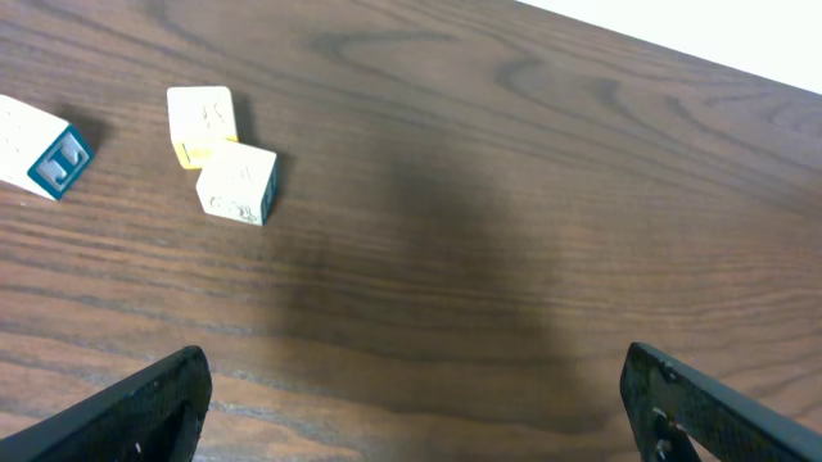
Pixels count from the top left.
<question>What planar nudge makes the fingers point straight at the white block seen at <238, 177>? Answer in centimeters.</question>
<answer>left: 8.2 cm; up: 1.1 cm</answer>
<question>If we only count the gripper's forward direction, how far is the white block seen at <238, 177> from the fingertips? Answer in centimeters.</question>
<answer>12.0 cm</answer>
